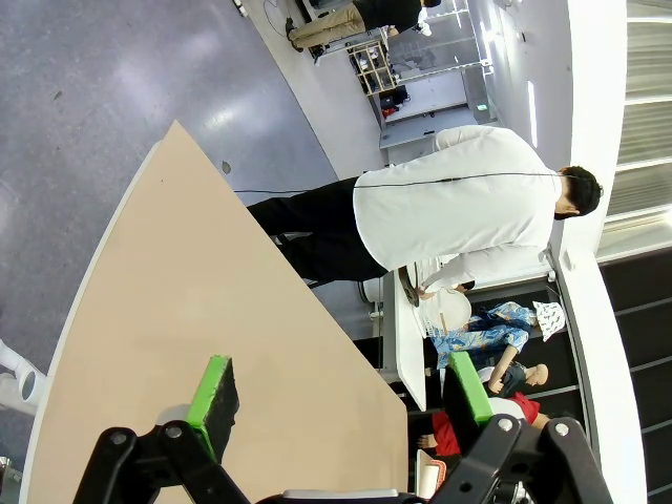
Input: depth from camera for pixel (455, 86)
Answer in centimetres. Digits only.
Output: 565.6
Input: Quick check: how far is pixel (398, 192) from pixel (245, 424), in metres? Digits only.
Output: 0.968
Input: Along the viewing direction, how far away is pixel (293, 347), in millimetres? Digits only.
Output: 562
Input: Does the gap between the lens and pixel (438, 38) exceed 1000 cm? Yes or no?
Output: No.
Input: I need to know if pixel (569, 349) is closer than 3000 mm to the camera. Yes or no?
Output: No.
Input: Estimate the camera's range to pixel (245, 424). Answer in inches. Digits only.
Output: 16.1
